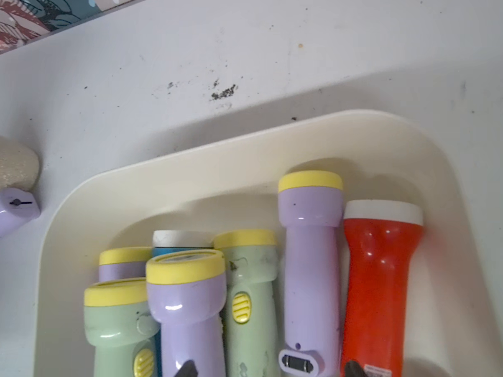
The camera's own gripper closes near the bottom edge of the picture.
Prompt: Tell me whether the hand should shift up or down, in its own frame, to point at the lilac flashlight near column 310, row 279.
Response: down

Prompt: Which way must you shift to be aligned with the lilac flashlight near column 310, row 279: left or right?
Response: right

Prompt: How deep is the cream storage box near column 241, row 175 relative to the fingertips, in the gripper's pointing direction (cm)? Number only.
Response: 13.4

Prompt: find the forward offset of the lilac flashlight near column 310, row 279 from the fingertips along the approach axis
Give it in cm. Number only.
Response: 8.1

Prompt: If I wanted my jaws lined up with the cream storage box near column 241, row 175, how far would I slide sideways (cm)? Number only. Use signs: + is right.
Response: -2.3

